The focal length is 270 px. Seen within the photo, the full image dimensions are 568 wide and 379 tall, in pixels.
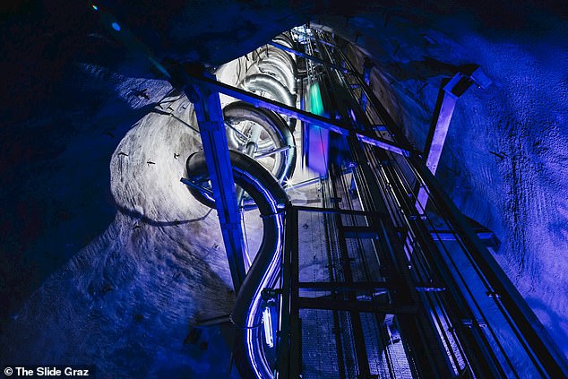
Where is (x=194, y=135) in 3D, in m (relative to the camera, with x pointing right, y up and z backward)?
(-2.33, 1.41, -7.19)

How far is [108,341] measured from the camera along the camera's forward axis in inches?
151

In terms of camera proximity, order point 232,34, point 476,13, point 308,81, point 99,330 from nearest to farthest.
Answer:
point 476,13 < point 232,34 < point 99,330 < point 308,81

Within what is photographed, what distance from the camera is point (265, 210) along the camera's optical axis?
4875 millimetres

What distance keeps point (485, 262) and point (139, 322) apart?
14.9 feet

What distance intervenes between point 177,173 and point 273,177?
2.57 meters

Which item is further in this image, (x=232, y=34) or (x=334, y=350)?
(x=334, y=350)

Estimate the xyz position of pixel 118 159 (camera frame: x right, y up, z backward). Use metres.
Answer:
(-2.60, 0.47, -4.32)

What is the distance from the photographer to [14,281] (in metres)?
3.08

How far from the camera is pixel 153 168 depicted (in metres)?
5.43

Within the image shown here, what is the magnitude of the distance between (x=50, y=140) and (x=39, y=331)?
7.55ft

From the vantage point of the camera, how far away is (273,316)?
15.7 feet

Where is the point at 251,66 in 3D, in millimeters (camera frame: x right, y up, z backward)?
(-1103, 4142, -9273)

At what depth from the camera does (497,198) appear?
118 inches

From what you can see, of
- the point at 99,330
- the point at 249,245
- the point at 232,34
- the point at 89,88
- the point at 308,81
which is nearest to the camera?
the point at 89,88

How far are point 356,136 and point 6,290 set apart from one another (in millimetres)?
4361

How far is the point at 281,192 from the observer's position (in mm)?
4910

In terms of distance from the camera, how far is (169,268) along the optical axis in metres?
5.02

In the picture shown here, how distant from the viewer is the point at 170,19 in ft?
8.27

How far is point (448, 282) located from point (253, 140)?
6.39m

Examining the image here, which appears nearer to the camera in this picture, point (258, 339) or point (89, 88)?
point (89, 88)

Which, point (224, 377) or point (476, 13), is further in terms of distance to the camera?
point (224, 377)

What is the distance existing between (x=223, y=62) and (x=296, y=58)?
849cm
